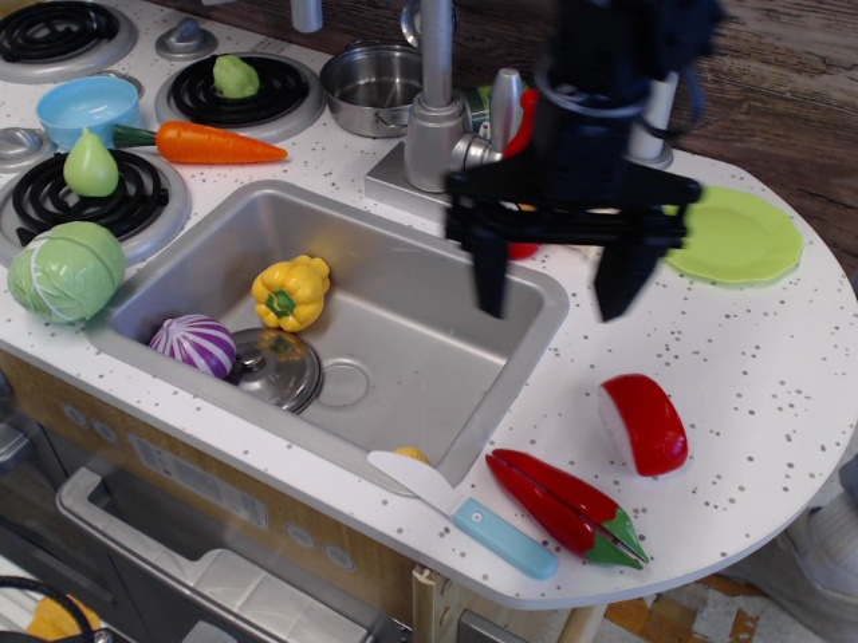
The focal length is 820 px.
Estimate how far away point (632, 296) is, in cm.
34.6
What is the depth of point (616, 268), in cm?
34.4
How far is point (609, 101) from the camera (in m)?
0.271
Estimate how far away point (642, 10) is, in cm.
25.0
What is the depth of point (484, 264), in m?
0.328
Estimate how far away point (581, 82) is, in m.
0.276
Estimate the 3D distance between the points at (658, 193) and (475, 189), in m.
0.071
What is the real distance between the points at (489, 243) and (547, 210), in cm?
3.1
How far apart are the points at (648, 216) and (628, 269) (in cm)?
2.3
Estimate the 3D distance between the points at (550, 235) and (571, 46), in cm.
8.2
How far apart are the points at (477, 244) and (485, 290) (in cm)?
2.6
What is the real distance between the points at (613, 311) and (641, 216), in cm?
4.8
